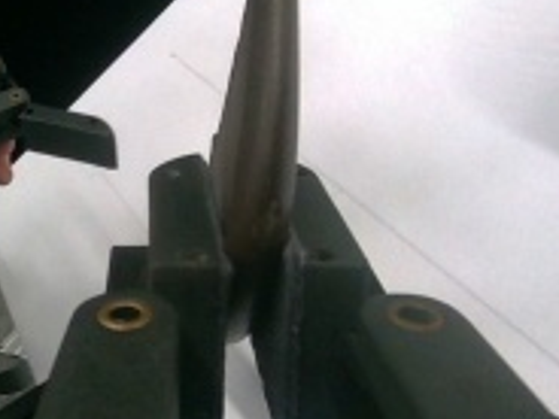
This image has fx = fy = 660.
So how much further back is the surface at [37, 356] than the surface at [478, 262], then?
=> My estimate is 9.7 centimeters.
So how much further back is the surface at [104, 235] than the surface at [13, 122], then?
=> My estimate is 15.2 centimeters.
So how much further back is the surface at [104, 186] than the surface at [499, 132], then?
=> My estimate is 12.1 centimeters.
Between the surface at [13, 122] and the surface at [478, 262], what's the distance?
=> Estimated: 19.8 centimeters.
